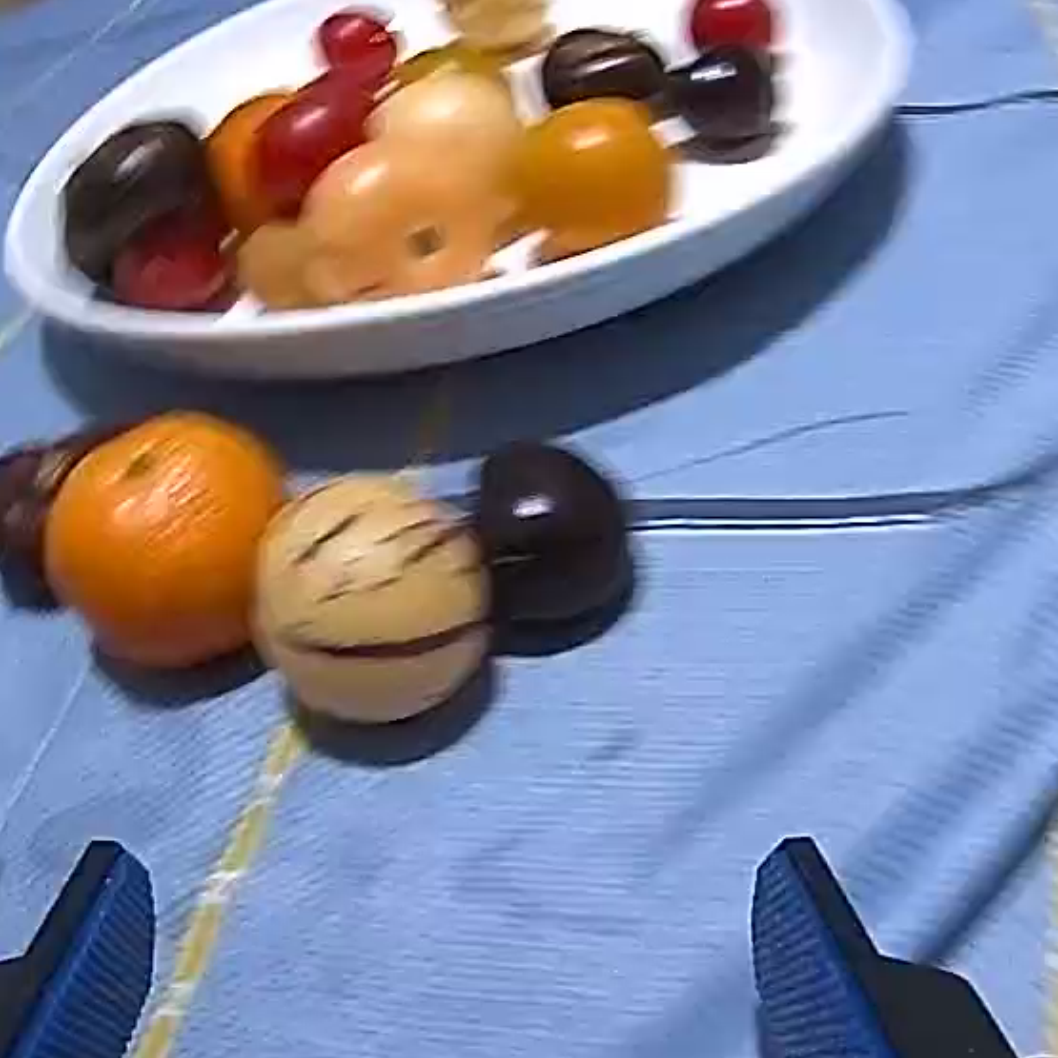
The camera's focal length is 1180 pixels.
Question: Let's figure out how wide the dark fruit at (549, 525) is. Give it in m.
Answer: 0.025

Question: please estimate depth for the dark fruit at (549, 525)
Give it in m.
Answer: 0.194

Question: How far is the dark fruit at (549, 525) away from the red tomato at (317, 128)? Give it in m.
Answer: 0.122

Question: Looking at this photo, what's the depth of the red tomato at (317, 128)? Give it in m.
Answer: 0.256

